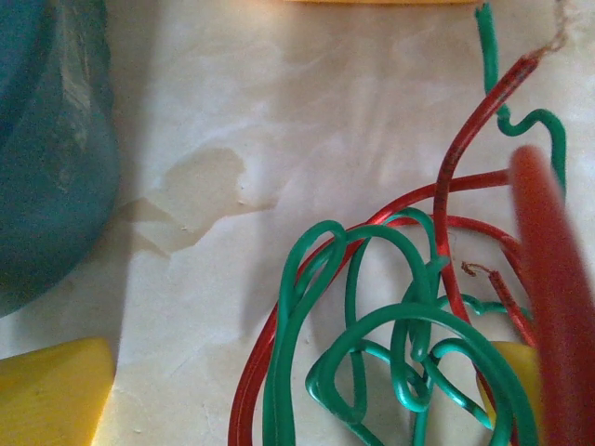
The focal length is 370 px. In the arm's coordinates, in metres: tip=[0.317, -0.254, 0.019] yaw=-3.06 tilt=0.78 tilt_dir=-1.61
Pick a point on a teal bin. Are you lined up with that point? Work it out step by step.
Teal bin: at (59, 149)
Going straight down, the gripper lands at: (291, 358)
Gap right in the picture: about -0.047 m
Gap up in the picture: about 0.036 m
Picture right, in the arm's axes = (cos(yaw), sin(yaw)) = (cos(-3.06), sin(-3.06)) = (-0.997, -0.082)
Picture up, in the arm's axes = (-sin(yaw), cos(yaw)) = (0.082, -0.997)
Move = gap right * picture right + gap up * picture up = -0.047 * (-0.997, -0.082) + 0.036 * (0.082, -0.997) = (0.050, -0.032) m
New position = tip + move = (0.317, -0.254) + (0.050, -0.032) = (0.367, -0.286) m
Length of the move = sqrt(0.050^2 + (-0.032)^2) = 0.059 m
Lined up (within 0.02 m)? 0.059 >= 0.02, so no
